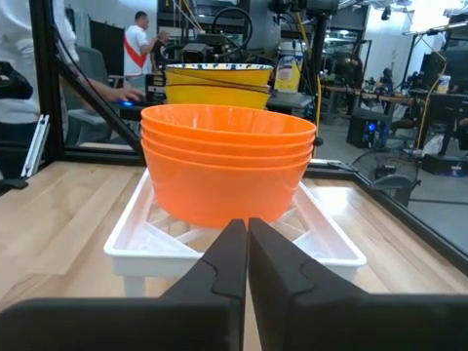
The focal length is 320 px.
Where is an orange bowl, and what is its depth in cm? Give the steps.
Position in the image: (208, 194)
Opposite edges: (153, 185), (293, 194)
Apparent size = √((293 - 153)² + (194 - 185)²) = 140 px
True size ≈ 8.9 cm
Distance = focal length × true size / apparent size = 320 × 8.9 / 140 = 20.3 cm
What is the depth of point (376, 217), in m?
0.592
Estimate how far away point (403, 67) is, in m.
5.246
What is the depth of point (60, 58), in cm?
68.1
